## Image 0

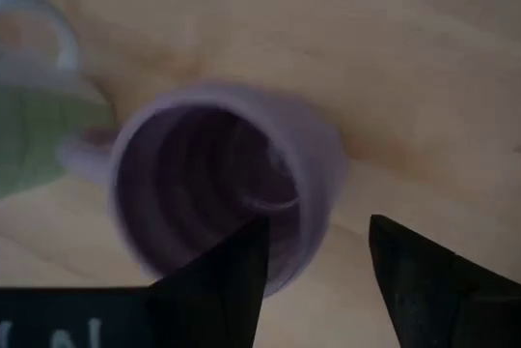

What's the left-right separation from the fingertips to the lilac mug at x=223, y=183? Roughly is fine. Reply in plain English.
Roughly 5 centimetres left for the lilac mug at x=223, y=183.
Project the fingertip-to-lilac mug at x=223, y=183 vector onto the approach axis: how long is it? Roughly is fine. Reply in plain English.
The lilac mug at x=223, y=183: 7 centimetres.
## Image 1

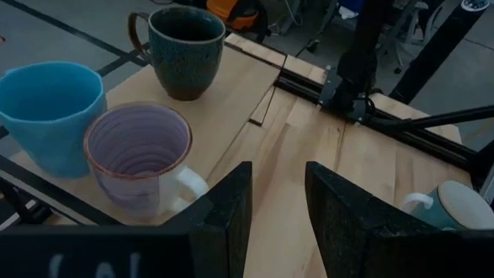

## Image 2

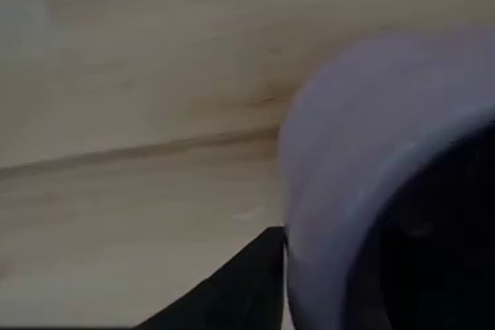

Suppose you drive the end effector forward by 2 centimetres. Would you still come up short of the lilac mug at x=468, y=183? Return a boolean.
true
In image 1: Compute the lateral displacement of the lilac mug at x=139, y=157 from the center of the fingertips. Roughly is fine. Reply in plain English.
Best guess: 13 centimetres left.
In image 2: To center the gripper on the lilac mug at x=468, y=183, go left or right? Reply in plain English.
I'm going with right.
